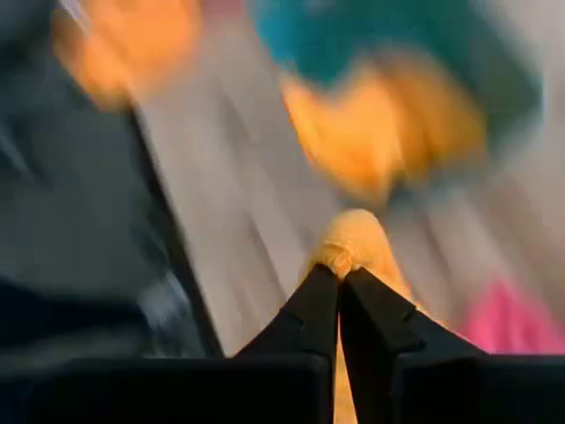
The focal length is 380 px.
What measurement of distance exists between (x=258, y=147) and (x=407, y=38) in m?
0.227

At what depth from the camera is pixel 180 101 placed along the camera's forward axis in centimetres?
55.8

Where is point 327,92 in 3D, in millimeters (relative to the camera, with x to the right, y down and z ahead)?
(56, -147, 468)

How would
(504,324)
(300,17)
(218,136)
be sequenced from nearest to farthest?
(504,324), (300,17), (218,136)

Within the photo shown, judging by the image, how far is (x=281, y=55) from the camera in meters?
0.450

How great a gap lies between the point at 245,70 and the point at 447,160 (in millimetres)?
299

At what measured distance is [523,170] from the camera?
1.270ft

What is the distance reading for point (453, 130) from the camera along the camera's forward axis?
1.344ft

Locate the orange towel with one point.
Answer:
(353, 239)

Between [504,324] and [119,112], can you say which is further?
[119,112]

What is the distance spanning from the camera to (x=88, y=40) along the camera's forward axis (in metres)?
0.554

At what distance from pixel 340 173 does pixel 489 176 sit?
160mm

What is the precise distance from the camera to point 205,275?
18.89 inches

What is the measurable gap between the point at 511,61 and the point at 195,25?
0.432 metres

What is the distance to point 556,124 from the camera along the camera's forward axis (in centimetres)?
38.6

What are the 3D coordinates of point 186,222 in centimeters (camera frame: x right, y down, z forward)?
(-12.4, 1.3, 50.7)

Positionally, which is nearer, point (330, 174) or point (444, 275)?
point (444, 275)

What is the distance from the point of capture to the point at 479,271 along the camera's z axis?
379 millimetres
